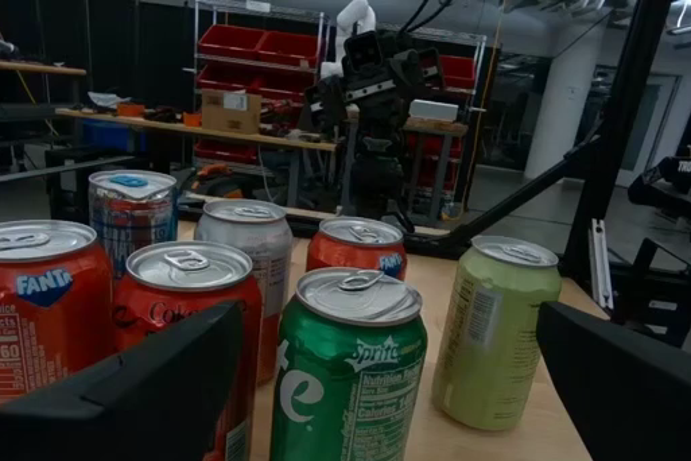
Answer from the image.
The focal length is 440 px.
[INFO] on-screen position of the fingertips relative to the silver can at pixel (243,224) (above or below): below
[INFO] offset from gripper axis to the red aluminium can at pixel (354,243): left 12 millimetres, then down 33 millimetres
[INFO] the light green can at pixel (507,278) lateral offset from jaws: right 84 millimetres
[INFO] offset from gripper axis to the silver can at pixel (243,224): left 82 millimetres, then down 25 millimetres
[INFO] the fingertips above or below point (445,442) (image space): above
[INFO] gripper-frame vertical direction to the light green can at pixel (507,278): down
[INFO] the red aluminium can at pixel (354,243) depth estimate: 265 millimetres
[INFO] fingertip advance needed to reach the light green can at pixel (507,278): 155 millimetres
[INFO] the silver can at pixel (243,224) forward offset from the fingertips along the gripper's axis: 166 millimetres
